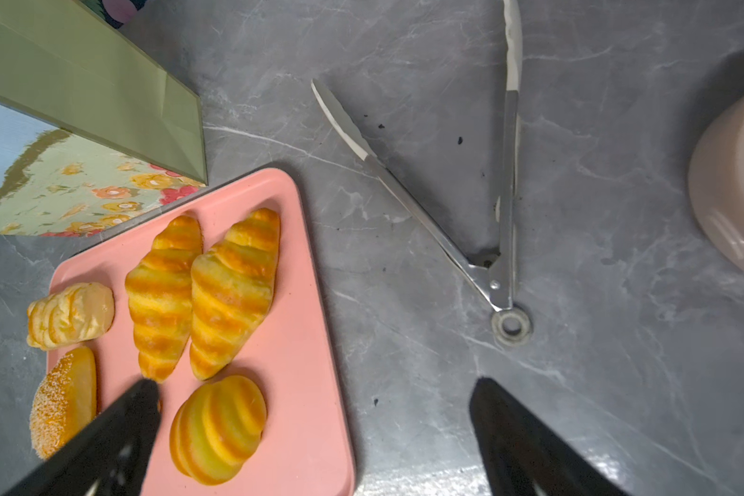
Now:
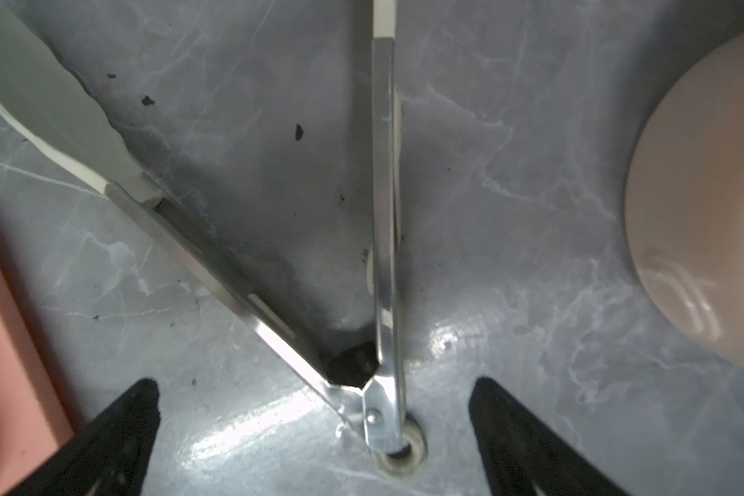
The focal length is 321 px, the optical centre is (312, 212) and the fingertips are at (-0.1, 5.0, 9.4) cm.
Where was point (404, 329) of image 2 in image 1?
[519, 252]
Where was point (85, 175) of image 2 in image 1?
[358, 151]
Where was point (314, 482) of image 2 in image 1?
[450, 343]
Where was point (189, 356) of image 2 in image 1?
[384, 254]
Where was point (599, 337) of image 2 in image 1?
[674, 273]
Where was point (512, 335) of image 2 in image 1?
[600, 264]
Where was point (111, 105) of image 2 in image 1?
[363, 128]
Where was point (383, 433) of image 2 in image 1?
[501, 296]
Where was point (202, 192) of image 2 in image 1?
[403, 169]
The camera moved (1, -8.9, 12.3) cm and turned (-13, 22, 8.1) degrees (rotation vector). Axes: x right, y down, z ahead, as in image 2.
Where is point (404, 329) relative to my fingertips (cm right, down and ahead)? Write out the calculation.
In image 1: (519, 252)
Lens distortion: small
With the camera's turn undone = (519, 252) rotated by (13, -22, -8.1) degrees = (372, 160)
Shift in y = 160 - 329 = -169 px
Pixels from centre = 160 - 212 = -52 px
Depth = (focal length × move down - pixels from centre × move ahead) / shift = (321 × (-8.9) - (-52) × 12.3) / (-169) = (-2856.9 - (-639.6)) / (-169) = -2217.3 / (-169) = 13.1 cm
Right of the camera ≈ 3.7 cm
Down from the camera ≈ 4.5 cm
Offset = (right, down, depth) - fingertips = (3.7, 4.5, 13.1) - (-0.1, 5.0, 9.4) = (3.8, -0.5, 3.7) cm
If I closed now, would that point be between the fingertips? no
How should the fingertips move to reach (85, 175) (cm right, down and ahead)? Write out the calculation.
In image 1: (358, 151)
Lens distortion: small
With the camera's turn undone = (358, 151) rotated by (13, -22, -8.1) degrees = (216, 70)
Shift in x = 216 - 85 = 131 px
Pixels from centre = 216 - 312 = -96 px
Depth = (focal length × move right - pixels from centre × move ahead) / shift = (321 × 1 - (-96) × 12.3) / 131 = (321 - (-1180.8)) / 131 = 1501.8 / 131 = 11.5 cm
Right of the camera = (x - centre x) × depth / focal length = (85 - 312) × 11.5 / 321 = -8.1 cm
Down from the camera = (y - centre y) × depth / focal length = (175 - 212) × 11.5 / 321 = -1.3 cm
Offset = (right, down, depth) - fingertips = (-8.1, -1.3, 11.5) - (-0.1, 5.0, 9.4) = (-8.0, -6.3, 2.1) cm
If I closed now, would that point be between the fingertips? no
